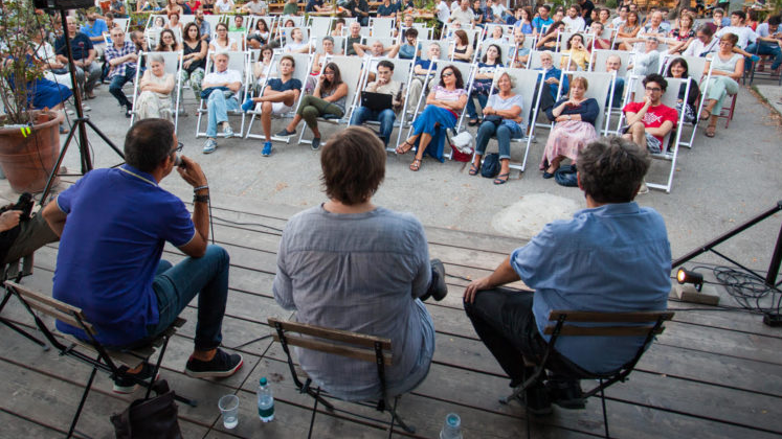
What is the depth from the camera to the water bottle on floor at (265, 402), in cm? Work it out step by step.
Edges: (264, 377), (266, 422)
True span across the view ≈ 17.7 cm
Apparent span = √((266 - 264)² + (422 - 377)²) = 45 px
Focal length ≈ 520 px
Distance = focal length × true span / apparent span = 520 × 17.7 / 45 = 204.5 cm
